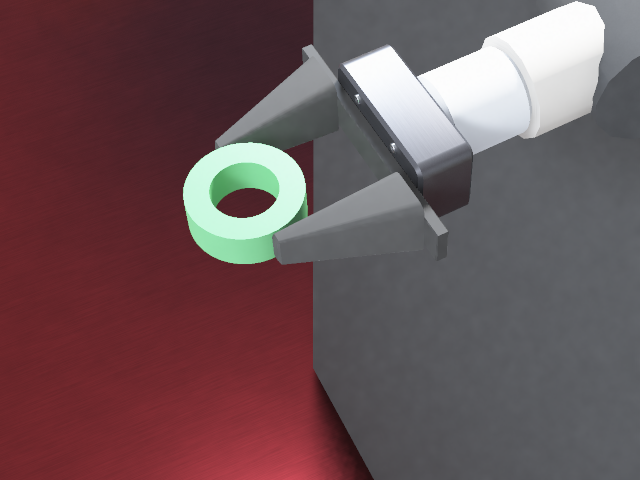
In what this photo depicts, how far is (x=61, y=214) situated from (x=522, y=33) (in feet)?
4.736

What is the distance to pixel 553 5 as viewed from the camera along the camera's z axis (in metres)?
0.662

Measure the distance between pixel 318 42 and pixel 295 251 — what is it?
74.2 centimetres

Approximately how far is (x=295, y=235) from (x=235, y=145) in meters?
0.060

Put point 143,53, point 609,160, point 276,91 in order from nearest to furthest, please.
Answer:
point 276,91, point 609,160, point 143,53

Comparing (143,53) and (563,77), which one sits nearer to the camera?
(563,77)

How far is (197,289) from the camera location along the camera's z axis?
1.915 metres

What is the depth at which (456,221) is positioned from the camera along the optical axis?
1.136 meters

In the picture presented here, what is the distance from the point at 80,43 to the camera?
219.7 centimetres

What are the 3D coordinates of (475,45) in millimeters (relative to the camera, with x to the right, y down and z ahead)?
(113, -142, 974)

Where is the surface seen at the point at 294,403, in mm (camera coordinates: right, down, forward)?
(-34, 221, 1807)

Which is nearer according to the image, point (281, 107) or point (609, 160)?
point (281, 107)

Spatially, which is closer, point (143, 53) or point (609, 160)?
point (609, 160)

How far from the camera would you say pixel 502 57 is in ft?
2.059

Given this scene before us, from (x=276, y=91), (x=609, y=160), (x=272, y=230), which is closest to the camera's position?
(x=272, y=230)

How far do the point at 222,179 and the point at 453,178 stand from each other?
10.6cm

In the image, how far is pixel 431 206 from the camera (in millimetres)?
613

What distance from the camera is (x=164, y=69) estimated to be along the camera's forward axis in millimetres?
2164

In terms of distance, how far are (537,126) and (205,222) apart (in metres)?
0.166

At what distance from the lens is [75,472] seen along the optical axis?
5.728 ft

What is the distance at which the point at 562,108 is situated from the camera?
24.89 inches

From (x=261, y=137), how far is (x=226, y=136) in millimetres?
17

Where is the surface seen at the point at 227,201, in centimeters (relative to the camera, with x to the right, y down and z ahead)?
(-13.9, -5.8, 200.8)
